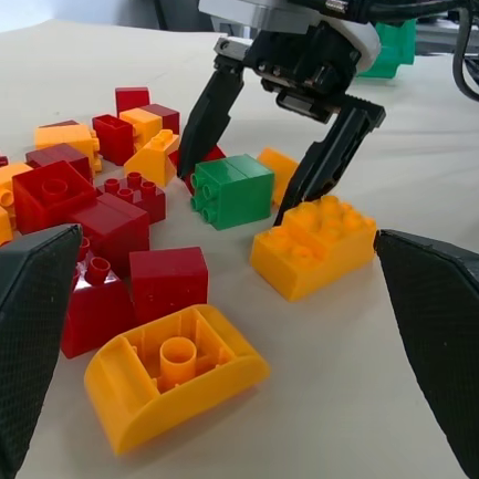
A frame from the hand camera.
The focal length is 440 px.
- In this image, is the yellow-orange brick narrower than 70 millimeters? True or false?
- True
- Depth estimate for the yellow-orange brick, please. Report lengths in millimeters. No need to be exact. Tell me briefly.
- Close to 208 millimeters.
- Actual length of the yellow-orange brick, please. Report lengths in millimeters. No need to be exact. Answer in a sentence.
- I make the yellow-orange brick about 62 millimeters.
